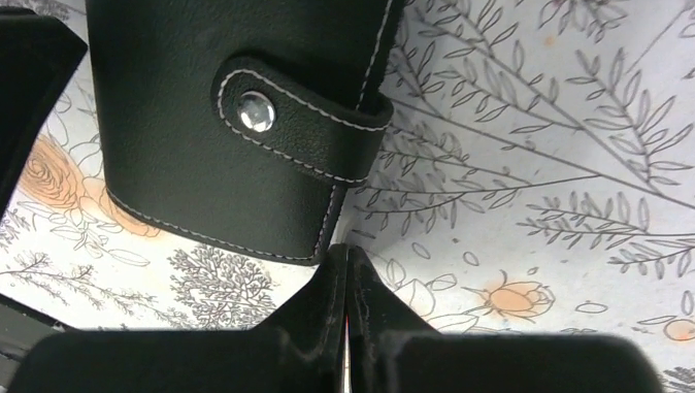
Comparing the point at (216, 134) and the point at (183, 268), the more distant object is the point at (183, 268).
The estimated depth of the point at (513, 225) from the camera is 12.7cm.
The distance between the lens and the point at (19, 230) is 20.5cm.
The distance from the camera to the point at (480, 64) is 10.5cm.
The point at (108, 59) sits 11.2cm from the camera.
